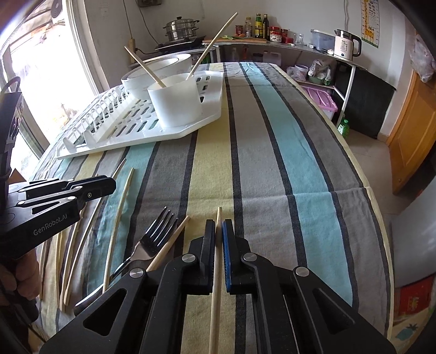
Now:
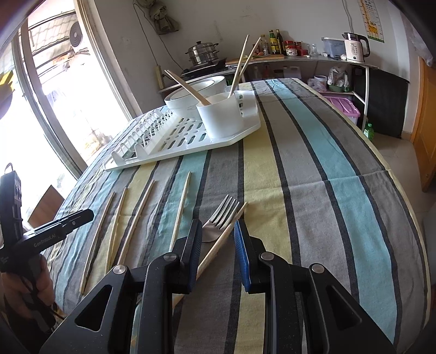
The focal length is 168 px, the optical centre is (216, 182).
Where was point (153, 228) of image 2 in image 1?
[92, 235]
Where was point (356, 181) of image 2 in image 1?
[327, 199]
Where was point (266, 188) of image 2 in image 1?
[214, 199]
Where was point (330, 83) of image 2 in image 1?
[310, 74]
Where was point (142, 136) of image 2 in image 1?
[94, 120]
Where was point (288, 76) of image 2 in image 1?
[267, 61]
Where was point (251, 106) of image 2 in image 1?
[216, 90]
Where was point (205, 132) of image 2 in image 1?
[157, 118]
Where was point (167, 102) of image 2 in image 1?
[123, 81]
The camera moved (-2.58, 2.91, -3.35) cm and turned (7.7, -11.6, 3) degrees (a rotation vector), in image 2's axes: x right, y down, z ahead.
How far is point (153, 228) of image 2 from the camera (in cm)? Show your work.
Same point in image 1: (92, 235)
Lens distortion: too large to triangulate
Estimated depth ≈ 19.1 cm
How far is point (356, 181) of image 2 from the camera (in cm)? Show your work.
Same point in image 1: (327, 199)
Lens distortion: too large to triangulate
Estimated depth ≈ 14.9 cm
